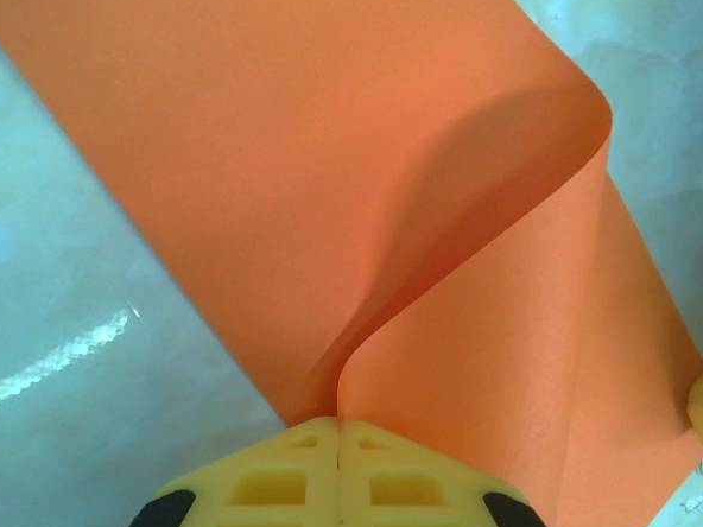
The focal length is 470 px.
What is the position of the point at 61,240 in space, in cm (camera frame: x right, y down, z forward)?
(-5.1, -0.4, 8.0)

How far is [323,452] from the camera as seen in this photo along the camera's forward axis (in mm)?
74

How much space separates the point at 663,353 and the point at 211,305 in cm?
11.4

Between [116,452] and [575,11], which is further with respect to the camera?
[575,11]

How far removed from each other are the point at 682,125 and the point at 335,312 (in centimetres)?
10.6

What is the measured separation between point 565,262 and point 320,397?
0.064 metres

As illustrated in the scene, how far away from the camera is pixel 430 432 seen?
0.322 ft

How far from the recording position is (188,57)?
0.084 m

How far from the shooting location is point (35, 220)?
7.9cm

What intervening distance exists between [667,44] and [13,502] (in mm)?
178

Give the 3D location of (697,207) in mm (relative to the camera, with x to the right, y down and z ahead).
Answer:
(93, -15, 127)

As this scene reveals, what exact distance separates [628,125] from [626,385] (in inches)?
2.58

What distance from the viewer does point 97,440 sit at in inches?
3.22

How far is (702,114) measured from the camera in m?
0.128

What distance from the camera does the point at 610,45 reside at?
11.8cm

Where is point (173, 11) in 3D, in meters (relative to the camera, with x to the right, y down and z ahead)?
(-0.032, -0.046, 0.083)

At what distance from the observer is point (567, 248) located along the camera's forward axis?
109mm

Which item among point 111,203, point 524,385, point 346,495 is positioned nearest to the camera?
point 346,495

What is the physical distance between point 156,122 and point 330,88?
3.4 cm

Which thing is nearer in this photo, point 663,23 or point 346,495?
point 346,495

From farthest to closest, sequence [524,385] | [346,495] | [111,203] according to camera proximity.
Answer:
[524,385], [111,203], [346,495]

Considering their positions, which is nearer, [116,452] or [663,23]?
[116,452]

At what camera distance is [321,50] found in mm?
92
